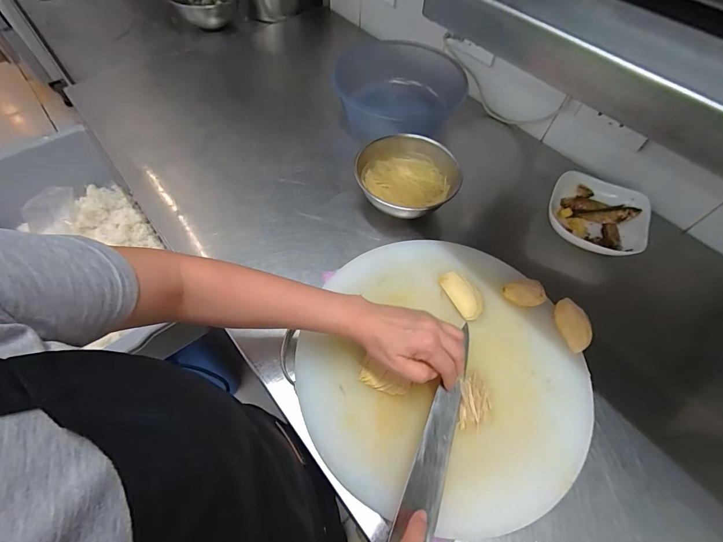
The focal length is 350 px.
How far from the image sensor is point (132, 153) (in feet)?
2.137

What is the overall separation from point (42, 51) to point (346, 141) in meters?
1.701

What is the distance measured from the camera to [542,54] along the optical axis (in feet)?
0.836

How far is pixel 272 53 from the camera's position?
95.7 centimetres

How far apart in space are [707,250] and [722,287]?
0.217ft

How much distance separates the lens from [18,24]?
1.404 metres

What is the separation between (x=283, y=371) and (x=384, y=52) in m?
0.703

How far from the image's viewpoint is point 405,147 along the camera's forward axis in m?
0.610

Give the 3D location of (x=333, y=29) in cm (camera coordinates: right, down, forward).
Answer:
(-7.6, -65.5, 94.3)

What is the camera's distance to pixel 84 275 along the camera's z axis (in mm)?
237

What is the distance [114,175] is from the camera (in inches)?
34.68

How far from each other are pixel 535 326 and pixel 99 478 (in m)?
0.474

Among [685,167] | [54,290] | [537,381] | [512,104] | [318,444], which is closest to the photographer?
[54,290]

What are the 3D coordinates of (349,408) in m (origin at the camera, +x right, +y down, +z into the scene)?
(-0.015, 0.164, 0.415)

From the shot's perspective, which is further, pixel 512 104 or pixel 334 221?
pixel 512 104

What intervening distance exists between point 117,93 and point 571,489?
106.0cm

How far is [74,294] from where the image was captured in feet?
0.739

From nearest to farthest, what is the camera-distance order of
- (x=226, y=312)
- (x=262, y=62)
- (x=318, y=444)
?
(x=226, y=312)
(x=318, y=444)
(x=262, y=62)

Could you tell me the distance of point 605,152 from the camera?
0.631 m

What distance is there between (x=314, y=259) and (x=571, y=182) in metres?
0.468

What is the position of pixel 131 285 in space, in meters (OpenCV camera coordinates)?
(-0.180, 0.011, 0.272)

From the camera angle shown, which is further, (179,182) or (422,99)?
(422,99)

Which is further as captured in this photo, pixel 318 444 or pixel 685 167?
pixel 685 167
